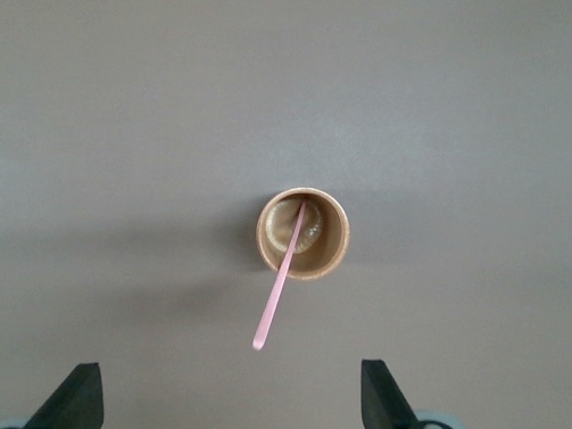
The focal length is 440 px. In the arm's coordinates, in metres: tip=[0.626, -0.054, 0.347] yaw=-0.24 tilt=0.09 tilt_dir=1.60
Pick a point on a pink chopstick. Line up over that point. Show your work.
Pink chopstick: at (259, 340)
Going straight down, the gripper lands at: (256, 253)
Offset right in the picture ~ 0.006 m
Offset up in the picture ~ -0.051 m
Picture right, in the arm's axes = (cos(yaw), sin(yaw)) = (cos(-0.24), sin(-0.24)) = (0.971, -0.238)
Picture up, in the arm's axes = (-sin(yaw), cos(yaw)) = (0.238, 0.971)
Move = offset right * picture right + offset up * picture up = 0.006 * (0.971, -0.238) + (-0.051) * (0.238, 0.971) = (-0.006, -0.051) m
Goal = tip + move = (0.626, -0.054) + (-0.006, -0.051) = (0.620, -0.105) m
Length of the move = sqrt((-0.006)**2 + (-0.051)**2) = 0.051 m
Lined up before the move (within 0.02 m)? 0.051 >= 0.02, so no
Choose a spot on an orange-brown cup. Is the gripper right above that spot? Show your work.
Orange-brown cup: at (328, 249)
Going straight down, the gripper lands at: (256, 253)
Offset right in the picture ~ 0.071 m
Offset up in the picture ~ 0.014 m
Picture right, in the arm's axes = (cos(yaw), sin(yaw)) = (cos(-0.24), sin(-0.24)) = (0.971, -0.238)
Picture up, in the arm's axes = (-sin(yaw), cos(yaw)) = (0.238, 0.971)
Move = offset right * picture right + offset up * picture up = 0.071 * (0.971, -0.238) + 0.014 * (0.238, 0.971) = (0.072, -0.003) m
Goal = tip + move = (0.626, -0.054) + (0.072, -0.003) = (0.698, -0.057) m
Length of the move = sqrt(0.072**2 + (-0.003)**2) = 0.072 m
Lined up (within 0.02 m)? 0.072 >= 0.02, so no
